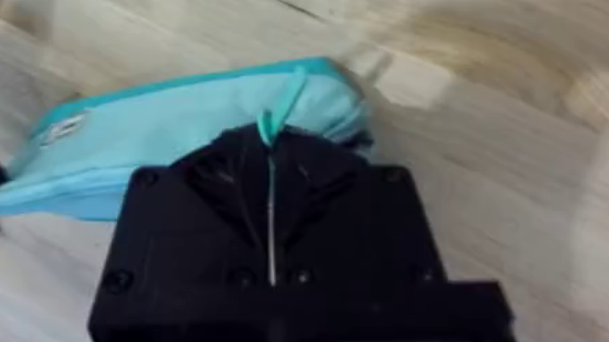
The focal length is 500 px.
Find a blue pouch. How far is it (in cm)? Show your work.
Pixel: (109, 134)
Edges: (10, 180), (362, 98)
Size in pixels = √((362 - 10)² + (180 - 98)²) = 361 px
Real size ≈ 19.8 cm
Depth = focal length × real size / size in pixels = 500 × 19.8 / 361 = 27.4 cm
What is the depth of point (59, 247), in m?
0.373
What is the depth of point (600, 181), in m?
0.266
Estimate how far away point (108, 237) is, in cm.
35.9
